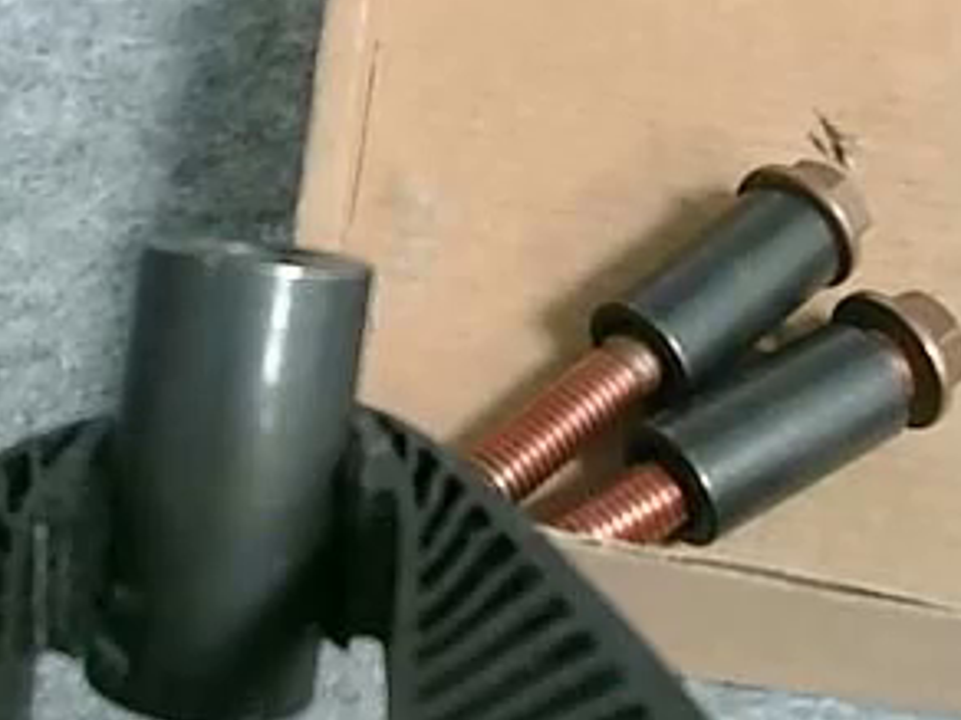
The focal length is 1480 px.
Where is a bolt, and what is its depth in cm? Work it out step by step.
Pixel: (791, 235)
Edges: (636, 287), (702, 377)
Span in the image = √((702 - 636)² + (377 - 287)²) = 112 px
Real span ≈ 1.4 cm
Depth = focal length × real span / span in the image = 1480 × 1.4 / 112 = 18.5 cm
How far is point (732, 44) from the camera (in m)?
0.245
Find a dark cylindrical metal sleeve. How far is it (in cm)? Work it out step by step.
Pixel: (228, 442)
Edges: (112, 468), (334, 500)
Span in the image = √((334 - 112)² + (500 - 468)²) = 224 px
Real span ≈ 1.7 cm
Depth = focal length × real span / span in the image = 1480 × 1.7 / 224 = 11.2 cm
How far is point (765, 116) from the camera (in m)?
0.236
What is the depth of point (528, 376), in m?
0.203
